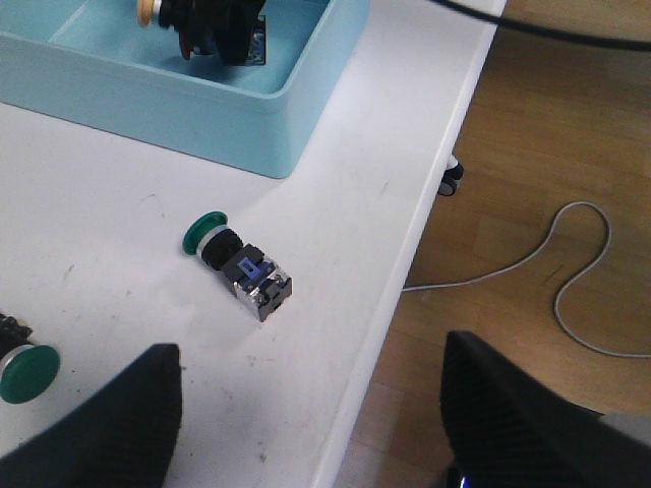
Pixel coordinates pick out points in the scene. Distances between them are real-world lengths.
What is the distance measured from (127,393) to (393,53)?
43.5cm

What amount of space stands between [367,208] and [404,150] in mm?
64

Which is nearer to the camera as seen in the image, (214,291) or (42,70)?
(214,291)

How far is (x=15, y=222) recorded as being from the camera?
38.8 cm

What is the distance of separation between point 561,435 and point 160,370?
69 millimetres

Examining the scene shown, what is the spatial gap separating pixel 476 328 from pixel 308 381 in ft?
2.997

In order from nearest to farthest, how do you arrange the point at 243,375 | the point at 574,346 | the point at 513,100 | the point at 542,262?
the point at 243,375 → the point at 574,346 → the point at 542,262 → the point at 513,100

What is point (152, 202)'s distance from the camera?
0.397 m

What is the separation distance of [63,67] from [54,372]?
0.704 ft

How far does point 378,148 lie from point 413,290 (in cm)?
84.4

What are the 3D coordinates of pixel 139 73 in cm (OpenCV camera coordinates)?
(-12.7, -10.1, 34.3)

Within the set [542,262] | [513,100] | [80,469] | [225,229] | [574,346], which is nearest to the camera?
[80,469]

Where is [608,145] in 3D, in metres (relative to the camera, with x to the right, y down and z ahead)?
(0.783, -0.209, 1.394)

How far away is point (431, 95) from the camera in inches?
17.24

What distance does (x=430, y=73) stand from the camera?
45.0 centimetres

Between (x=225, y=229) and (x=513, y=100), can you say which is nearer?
(x=225, y=229)

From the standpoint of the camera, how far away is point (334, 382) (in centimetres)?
32.1

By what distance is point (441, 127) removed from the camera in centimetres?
42.0

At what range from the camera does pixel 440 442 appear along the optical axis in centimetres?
103.8

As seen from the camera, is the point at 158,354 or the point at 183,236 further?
the point at 183,236

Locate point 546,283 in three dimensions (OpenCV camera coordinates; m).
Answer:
(0.526, 0.147, 1.196)

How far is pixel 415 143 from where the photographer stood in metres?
0.413

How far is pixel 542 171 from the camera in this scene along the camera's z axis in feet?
4.448
